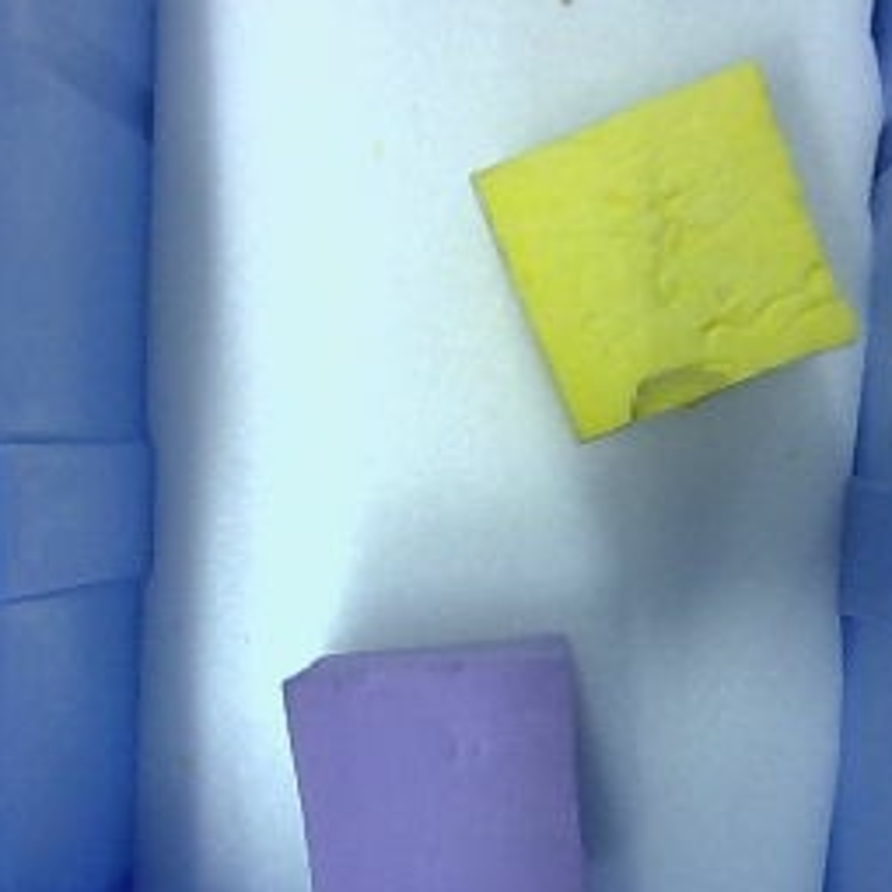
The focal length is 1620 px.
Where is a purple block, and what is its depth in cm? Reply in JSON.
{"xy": [435, 795], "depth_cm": 34.0}
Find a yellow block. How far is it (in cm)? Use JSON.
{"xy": [662, 250], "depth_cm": 32.6}
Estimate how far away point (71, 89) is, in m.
0.331
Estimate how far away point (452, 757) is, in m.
0.339
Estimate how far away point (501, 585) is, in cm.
38.9
